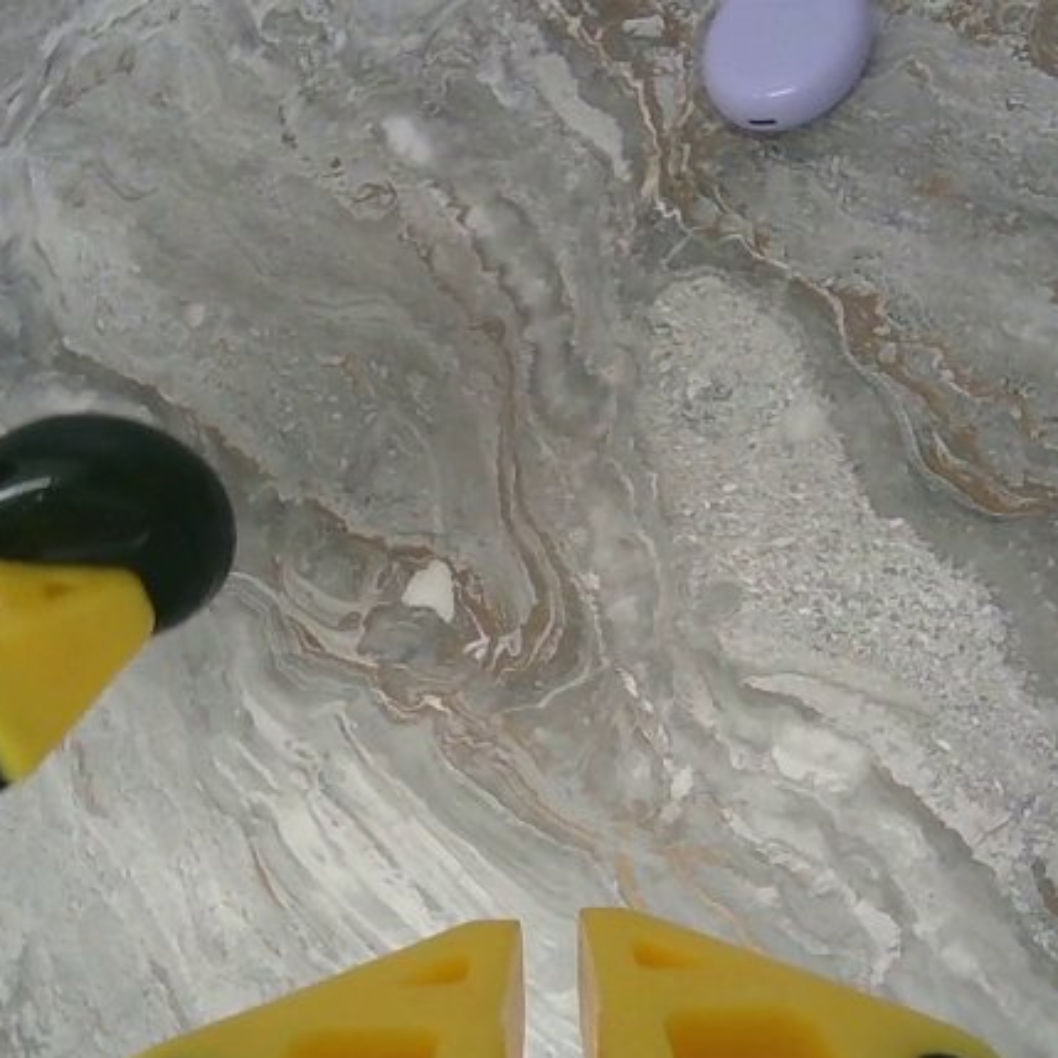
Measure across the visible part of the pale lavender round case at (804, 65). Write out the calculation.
True size ~ 4.7 cm
Edges: (704, 65), (864, 65)
Apparent size = 864 - 704 = 160 px
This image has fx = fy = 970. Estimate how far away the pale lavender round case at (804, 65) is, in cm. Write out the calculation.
Distance = focal length * true size / apparent size = 970 * 4.7 / 160 = 28.5 cm
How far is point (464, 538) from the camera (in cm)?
31.5
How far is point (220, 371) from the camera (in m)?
0.387
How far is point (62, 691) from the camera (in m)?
0.172
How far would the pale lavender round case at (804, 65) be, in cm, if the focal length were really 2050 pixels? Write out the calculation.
Distance = focal length * true size / apparent size = 2050 * 4.7 / 160 = 60.2 cm
